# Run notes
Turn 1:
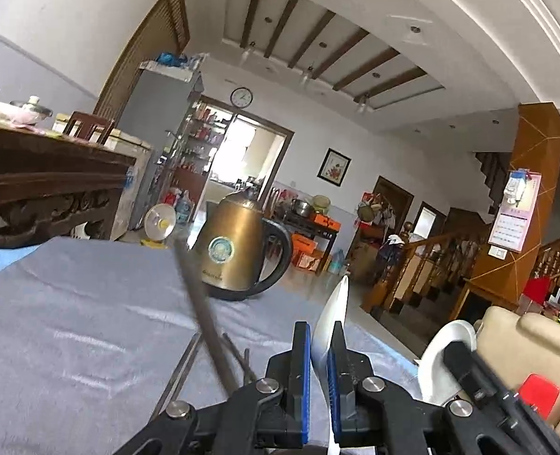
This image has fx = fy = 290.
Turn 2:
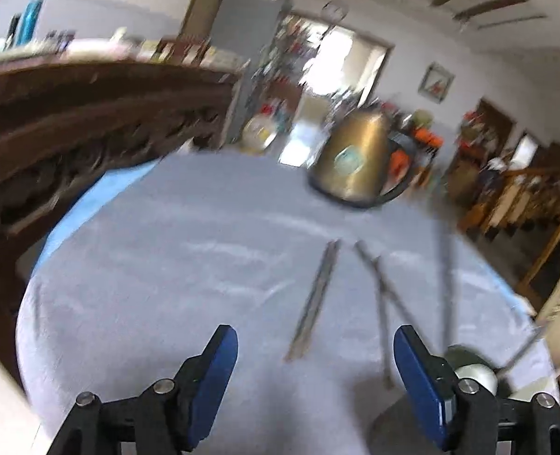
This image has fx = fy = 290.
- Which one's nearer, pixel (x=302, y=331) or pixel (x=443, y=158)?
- pixel (x=302, y=331)
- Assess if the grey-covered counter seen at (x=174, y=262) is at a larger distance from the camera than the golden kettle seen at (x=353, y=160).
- no
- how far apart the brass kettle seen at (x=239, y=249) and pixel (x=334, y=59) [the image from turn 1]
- 3.29 m
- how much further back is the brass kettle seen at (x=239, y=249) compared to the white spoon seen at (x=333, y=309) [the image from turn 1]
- 0.45 m
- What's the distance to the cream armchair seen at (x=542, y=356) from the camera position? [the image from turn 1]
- 0.94 m
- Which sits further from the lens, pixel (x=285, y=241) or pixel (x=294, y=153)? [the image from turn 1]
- pixel (x=294, y=153)
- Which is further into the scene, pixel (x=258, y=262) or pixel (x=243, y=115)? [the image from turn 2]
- pixel (x=243, y=115)
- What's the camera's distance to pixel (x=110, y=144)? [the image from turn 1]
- 1.41 m
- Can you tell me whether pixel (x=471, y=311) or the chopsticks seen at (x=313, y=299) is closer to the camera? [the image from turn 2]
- the chopsticks seen at (x=313, y=299)
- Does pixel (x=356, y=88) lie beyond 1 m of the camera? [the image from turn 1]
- yes
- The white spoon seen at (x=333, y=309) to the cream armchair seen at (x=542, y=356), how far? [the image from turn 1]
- 1.74 m
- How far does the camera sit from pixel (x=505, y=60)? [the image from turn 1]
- 1.40 m
